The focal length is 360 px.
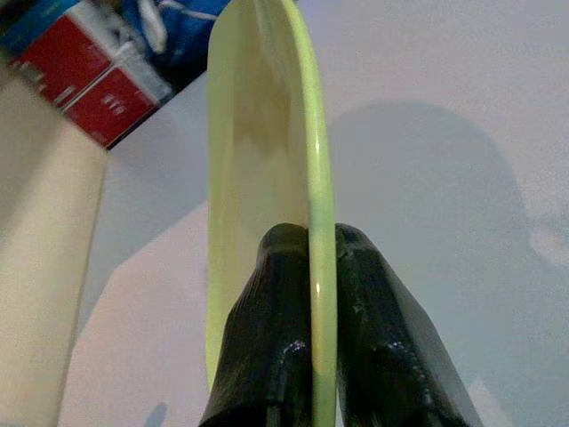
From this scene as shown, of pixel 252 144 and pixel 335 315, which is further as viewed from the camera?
pixel 252 144

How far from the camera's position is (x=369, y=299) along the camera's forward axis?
0.203ft

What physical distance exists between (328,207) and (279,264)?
14mm

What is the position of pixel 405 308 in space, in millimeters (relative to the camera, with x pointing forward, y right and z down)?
(62, 21, 17)

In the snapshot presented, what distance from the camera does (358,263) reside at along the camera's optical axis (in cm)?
6.7

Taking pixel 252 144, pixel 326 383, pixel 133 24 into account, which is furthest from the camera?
pixel 133 24

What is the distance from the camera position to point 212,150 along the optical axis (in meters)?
0.21

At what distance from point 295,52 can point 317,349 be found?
6.1 centimetres

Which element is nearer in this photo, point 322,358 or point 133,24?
point 322,358

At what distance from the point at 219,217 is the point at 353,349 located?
0.525 ft

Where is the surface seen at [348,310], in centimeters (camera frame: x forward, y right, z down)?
(6.2, 1.1, 1.7)

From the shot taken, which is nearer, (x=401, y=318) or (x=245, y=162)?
(x=401, y=318)

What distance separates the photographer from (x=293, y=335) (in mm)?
59

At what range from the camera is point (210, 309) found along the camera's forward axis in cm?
21.1

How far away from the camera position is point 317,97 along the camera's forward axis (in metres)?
0.07

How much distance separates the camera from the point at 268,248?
0.246 feet

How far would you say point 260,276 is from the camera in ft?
0.23

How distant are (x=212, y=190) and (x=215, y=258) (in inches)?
1.59

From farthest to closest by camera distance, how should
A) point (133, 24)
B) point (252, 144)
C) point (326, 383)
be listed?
point (133, 24), point (252, 144), point (326, 383)

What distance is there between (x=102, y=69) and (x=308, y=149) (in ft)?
2.43

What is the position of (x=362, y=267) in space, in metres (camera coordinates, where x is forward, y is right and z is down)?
(0.067, 0.014, 0.011)

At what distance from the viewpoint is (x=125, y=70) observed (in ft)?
2.23
